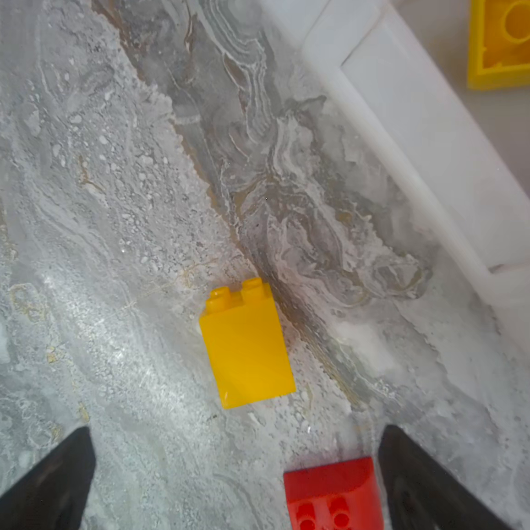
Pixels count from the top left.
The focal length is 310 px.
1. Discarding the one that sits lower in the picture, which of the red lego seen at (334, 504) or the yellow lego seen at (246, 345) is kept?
The yellow lego
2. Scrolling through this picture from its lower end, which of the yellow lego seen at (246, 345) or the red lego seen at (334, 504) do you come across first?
The red lego
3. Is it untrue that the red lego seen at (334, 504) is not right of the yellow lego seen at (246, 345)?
Yes
